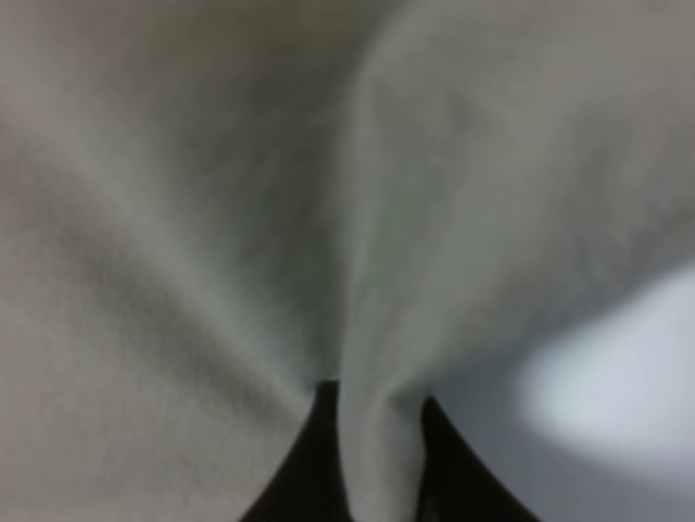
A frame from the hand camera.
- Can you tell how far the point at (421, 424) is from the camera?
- 0.102 meters.
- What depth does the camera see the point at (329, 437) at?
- 0.095 meters.
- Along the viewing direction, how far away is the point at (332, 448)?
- 0.094 meters.
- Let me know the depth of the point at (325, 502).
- 0.083 meters.
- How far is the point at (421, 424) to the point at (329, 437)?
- 0.015 meters.
